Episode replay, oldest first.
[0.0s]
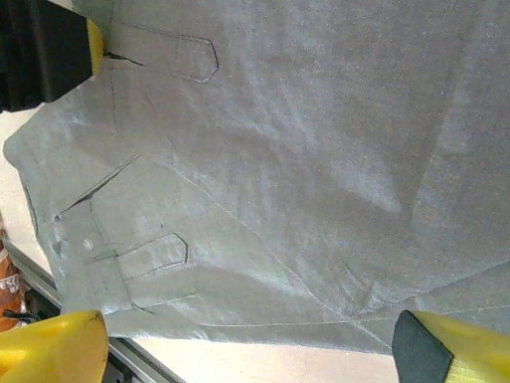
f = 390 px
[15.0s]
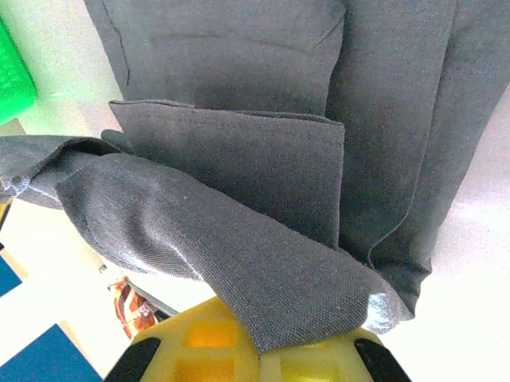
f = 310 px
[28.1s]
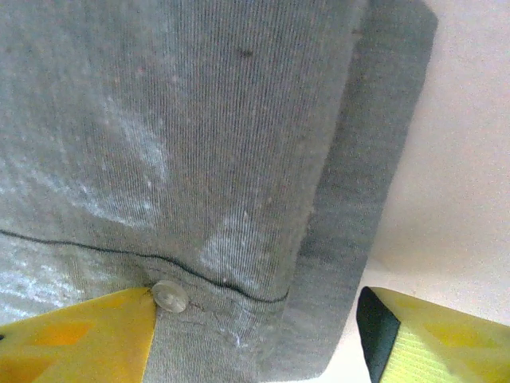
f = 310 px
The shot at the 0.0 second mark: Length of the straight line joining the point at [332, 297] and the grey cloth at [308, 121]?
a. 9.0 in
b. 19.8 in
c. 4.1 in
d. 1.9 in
c.

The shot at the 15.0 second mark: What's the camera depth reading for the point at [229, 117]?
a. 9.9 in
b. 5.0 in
b.

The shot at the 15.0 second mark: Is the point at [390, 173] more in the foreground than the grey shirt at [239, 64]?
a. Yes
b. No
a.

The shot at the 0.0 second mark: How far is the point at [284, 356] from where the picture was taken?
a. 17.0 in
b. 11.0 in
b.

